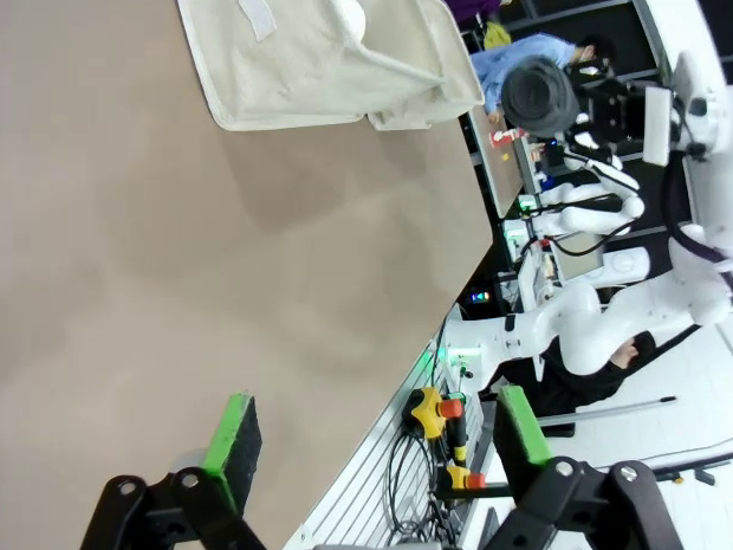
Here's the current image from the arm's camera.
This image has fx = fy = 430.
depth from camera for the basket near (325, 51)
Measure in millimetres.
276
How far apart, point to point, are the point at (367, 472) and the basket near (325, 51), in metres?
0.623
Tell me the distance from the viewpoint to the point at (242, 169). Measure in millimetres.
349
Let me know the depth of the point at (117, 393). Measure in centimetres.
21.6
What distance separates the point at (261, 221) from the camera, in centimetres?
35.9
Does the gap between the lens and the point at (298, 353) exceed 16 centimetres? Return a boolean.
True
